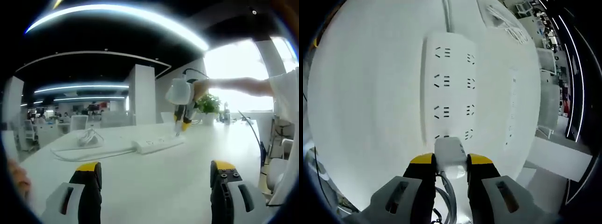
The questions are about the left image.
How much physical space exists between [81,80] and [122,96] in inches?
88.31

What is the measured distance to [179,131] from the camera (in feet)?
1.271

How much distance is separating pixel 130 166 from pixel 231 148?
33.0 cm

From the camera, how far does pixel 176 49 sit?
220.5 centimetres

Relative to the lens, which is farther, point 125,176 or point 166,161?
point 166,161

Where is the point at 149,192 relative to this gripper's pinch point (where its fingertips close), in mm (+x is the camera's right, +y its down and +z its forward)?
(-4, 70, 0)

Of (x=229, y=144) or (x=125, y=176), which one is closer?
(x=125, y=176)

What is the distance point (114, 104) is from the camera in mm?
4632

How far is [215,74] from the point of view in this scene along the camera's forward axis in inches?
75.03

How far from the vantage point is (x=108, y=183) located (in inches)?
5.55

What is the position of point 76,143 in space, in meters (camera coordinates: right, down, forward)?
(-0.373, 0.125, 0.361)

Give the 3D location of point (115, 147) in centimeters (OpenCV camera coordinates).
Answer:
(-15.3, 11.8, 36.1)

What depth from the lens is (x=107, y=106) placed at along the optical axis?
4.509m

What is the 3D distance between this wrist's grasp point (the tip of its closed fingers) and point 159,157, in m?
0.163

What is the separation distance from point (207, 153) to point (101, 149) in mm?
367

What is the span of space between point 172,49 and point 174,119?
2641 mm

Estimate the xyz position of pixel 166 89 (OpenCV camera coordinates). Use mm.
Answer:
(480, -1079, 3700)

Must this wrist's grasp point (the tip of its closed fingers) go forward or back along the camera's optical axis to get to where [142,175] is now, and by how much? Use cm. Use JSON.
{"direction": "forward", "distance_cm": 5.4}

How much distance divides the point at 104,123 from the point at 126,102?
150.15 inches

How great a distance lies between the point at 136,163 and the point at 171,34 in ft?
8.270

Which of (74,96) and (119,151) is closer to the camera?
(119,151)

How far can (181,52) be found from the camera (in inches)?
92.15

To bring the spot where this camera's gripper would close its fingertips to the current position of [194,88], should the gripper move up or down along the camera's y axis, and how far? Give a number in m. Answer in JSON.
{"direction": "up", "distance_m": 0.146}

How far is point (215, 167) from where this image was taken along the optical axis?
0.084m

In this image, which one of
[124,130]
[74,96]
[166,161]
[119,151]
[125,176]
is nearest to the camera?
[125,176]

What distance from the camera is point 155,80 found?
14.003 ft

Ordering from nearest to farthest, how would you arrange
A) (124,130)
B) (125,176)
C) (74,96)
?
1. (125,176)
2. (124,130)
3. (74,96)
